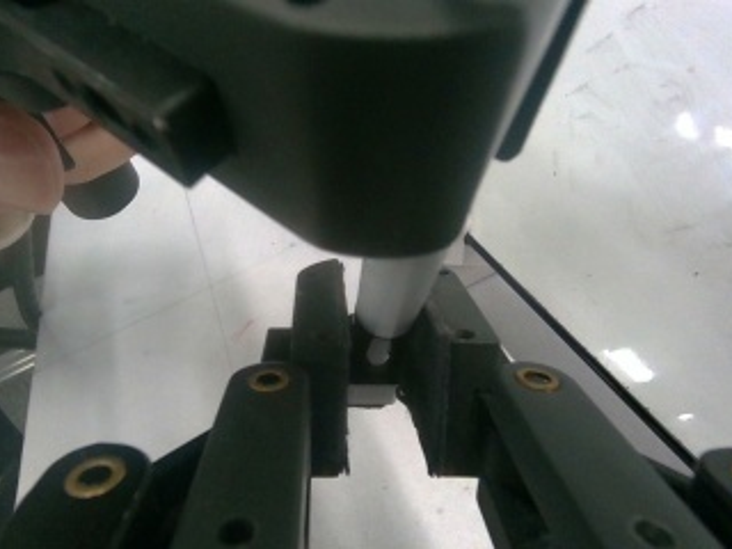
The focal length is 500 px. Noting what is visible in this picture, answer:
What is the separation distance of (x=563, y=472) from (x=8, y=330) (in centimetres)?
155.0

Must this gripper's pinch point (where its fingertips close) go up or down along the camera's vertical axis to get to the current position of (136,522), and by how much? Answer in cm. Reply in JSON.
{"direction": "down", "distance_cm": 2.0}

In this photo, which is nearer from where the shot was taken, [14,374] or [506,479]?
[506,479]

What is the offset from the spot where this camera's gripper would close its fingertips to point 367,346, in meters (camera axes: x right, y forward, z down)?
(0.000, -0.020, 0.007)

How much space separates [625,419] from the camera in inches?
6.72

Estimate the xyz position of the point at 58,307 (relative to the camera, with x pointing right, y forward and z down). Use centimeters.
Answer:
(-18.5, 28.5, 2.0)

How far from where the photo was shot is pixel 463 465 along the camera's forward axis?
80mm

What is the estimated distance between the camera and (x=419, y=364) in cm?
8.7

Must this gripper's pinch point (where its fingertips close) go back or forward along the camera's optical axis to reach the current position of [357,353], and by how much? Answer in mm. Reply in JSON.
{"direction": "back", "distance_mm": 19}

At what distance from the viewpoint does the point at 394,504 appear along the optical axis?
170 mm

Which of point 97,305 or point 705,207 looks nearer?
point 705,207

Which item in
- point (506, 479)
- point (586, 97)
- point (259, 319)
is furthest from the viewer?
point (259, 319)

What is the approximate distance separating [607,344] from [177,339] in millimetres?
191

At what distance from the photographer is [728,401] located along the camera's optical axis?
128mm

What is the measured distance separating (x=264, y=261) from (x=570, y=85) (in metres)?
0.17

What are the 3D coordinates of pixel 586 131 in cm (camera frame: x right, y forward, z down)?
(7.3, 17.0, -4.7)

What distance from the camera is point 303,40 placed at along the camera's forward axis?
44 millimetres

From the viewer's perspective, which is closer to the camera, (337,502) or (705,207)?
(705,207)

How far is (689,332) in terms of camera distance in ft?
0.45

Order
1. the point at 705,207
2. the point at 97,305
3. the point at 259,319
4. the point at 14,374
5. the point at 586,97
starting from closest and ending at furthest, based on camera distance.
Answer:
the point at 705,207
the point at 586,97
the point at 259,319
the point at 97,305
the point at 14,374

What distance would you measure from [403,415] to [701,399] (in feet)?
0.31

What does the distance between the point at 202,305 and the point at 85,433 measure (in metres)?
0.08

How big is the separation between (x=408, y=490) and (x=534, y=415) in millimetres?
121

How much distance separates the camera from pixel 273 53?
0.151ft

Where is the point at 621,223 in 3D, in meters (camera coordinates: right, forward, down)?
(0.077, 0.156, -0.016)

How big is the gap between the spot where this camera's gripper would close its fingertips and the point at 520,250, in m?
0.09

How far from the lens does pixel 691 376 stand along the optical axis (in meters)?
0.13
